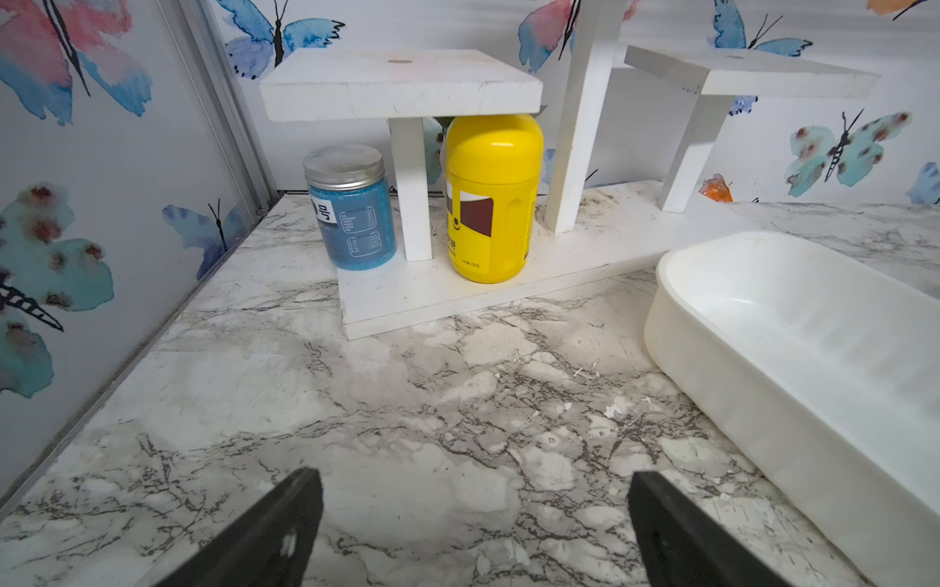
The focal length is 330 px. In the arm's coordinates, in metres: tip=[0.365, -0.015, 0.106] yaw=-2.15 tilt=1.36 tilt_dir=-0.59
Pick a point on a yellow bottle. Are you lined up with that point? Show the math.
Yellow bottle: at (494, 145)
Spot straight below the gripper: (467, 584)
Gap right in the image ≈ 0.012 m
Gap up in the image ≈ 0.182 m
Image right, in the arm's axes = (cos(yaw), sin(yaw)) = (cos(-2.15), sin(-2.15)) = (-0.547, -0.837)
Image up, in the arm's axes = (-sin(yaw), cos(yaw)) = (0.837, -0.547)
Move = gap right × image right + gap up × image up = 0.012 × (-0.547, -0.837) + 0.182 × (0.837, -0.547) = (0.146, -0.110) m
New position = tip + move = (0.365, -0.015) + (0.146, -0.110) = (0.511, -0.125) m
Distance to move = √(0.146² + (-0.110)²) = 0.183 m
Lined up (within 0.02 m)? 0.183 ≥ 0.02, so no
